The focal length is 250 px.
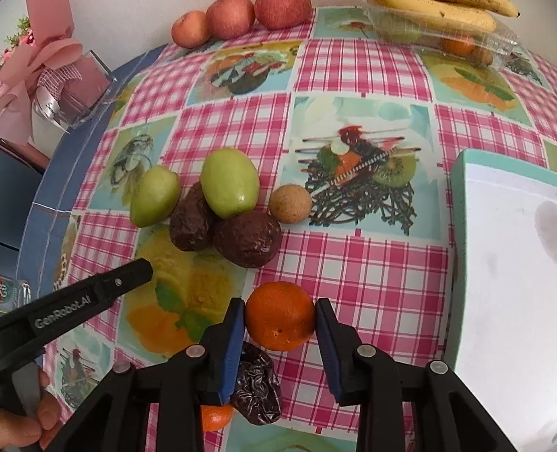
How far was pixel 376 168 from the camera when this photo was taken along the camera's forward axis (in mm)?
157

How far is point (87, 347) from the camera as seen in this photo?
0.172m

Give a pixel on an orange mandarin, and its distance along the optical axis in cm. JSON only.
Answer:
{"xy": [279, 319], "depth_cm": 9.9}

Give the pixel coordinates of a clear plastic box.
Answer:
(492,47)

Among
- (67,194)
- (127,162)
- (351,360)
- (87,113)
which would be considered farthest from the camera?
(87,113)

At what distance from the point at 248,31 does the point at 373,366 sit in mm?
404

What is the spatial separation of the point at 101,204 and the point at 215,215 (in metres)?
0.178

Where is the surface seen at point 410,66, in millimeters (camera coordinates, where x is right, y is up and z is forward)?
(125, 155, 174)

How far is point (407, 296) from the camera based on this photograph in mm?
126

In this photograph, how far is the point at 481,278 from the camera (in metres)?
0.111

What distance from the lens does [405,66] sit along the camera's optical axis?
0.575 ft

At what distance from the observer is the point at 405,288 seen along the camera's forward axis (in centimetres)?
12.7

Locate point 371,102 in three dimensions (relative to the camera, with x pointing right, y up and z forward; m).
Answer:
(0.074, 0.100, 0.171)

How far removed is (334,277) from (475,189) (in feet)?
0.387

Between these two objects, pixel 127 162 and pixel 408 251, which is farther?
pixel 127 162

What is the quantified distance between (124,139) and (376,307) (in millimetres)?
321

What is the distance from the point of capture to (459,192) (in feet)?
0.376

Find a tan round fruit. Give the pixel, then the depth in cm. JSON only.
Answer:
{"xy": [290, 203], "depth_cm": 14.2}

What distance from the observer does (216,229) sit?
152 millimetres

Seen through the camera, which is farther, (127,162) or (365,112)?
(127,162)
